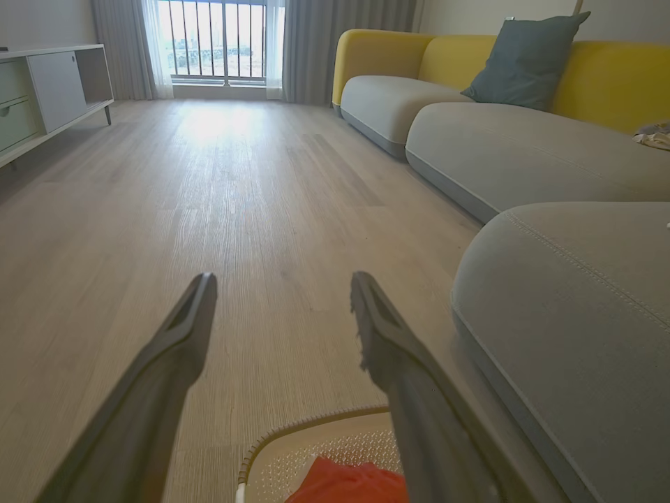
Can you tell me which is farther away, pixel x=417, y=95 or pixel x=345, y=202? Answer: pixel x=417, y=95
Guess how far pixel x=553, y=31 is from the lens. Measure in inches. Answer: 56.2in
quick check: pixel x=313, y=239 or pixel x=577, y=265 closer to cam? Answer: pixel x=577, y=265
Depth of pixel x=225, y=290 from the viewer? Measure in inches. Answer: 33.2in
Distance, pixel x=417, y=95 to pixel x=313, y=239? Measure in inches. Answer: 41.3in
How far apart are pixel x=577, y=265 and pixel x=225, y=290 in real space, point to point? Measure in inches. Answer: 27.5in
Tell me how far into the scene pixel x=497, y=411 sits, measured from the camera. Measure in inches. Answer: 26.6in
